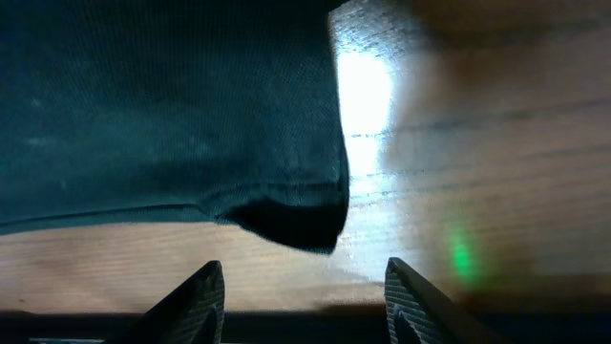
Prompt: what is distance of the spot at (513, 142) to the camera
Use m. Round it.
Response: ~0.09m

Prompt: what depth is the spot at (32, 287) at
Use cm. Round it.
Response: ~24cm

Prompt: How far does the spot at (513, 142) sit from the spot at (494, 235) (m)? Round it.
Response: ~0.05m

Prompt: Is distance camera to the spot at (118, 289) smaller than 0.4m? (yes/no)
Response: yes

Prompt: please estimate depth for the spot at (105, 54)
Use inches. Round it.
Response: ~3in

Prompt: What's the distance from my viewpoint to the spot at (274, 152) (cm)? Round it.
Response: ~10cm

